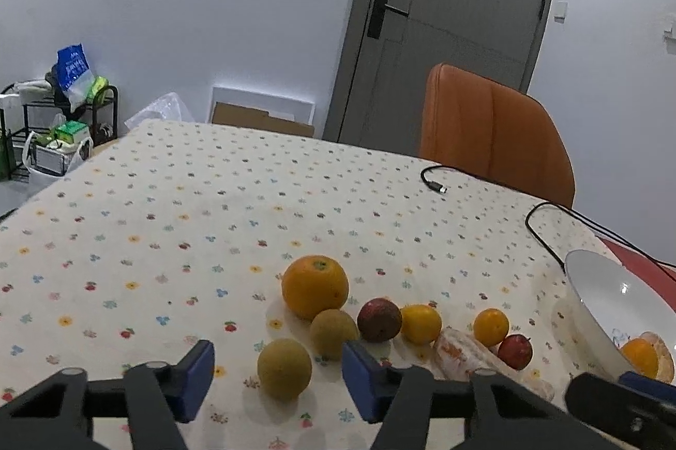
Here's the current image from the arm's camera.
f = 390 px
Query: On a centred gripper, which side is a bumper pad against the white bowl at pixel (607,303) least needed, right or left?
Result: left
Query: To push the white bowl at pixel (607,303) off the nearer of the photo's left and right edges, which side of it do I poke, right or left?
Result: left
